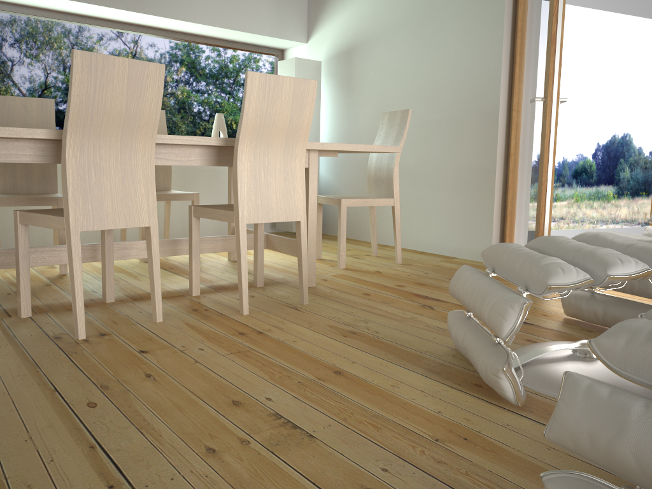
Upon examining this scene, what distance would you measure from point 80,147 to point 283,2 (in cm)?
363

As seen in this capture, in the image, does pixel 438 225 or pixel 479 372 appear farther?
pixel 438 225

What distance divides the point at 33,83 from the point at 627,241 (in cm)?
429

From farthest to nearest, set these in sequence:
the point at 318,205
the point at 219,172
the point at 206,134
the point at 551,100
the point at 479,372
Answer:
1. the point at 206,134
2. the point at 219,172
3. the point at 318,205
4. the point at 551,100
5. the point at 479,372

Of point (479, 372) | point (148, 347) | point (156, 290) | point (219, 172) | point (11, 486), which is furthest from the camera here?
point (219, 172)

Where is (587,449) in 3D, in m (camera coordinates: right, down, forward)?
(0.41, 0.34, 0.88)

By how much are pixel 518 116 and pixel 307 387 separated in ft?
8.60

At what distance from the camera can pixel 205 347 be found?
1980mm

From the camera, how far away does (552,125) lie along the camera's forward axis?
114 inches

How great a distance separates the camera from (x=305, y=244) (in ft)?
8.55

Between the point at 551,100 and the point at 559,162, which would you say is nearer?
the point at 551,100

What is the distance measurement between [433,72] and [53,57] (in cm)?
295

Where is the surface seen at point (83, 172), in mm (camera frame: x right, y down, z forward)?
(-878, -198, 2039)

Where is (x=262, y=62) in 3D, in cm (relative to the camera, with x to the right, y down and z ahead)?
(-63, -163, 557)

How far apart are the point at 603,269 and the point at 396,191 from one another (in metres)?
2.21

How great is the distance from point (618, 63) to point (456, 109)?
2047 centimetres

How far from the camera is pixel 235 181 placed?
2.40m

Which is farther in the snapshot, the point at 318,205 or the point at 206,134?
the point at 206,134

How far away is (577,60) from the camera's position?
20.3 m

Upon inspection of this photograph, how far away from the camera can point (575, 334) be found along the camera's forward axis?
2.23 m

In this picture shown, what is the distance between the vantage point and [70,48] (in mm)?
4496

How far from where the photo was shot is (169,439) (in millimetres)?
1318

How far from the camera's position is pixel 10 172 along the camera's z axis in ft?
11.0
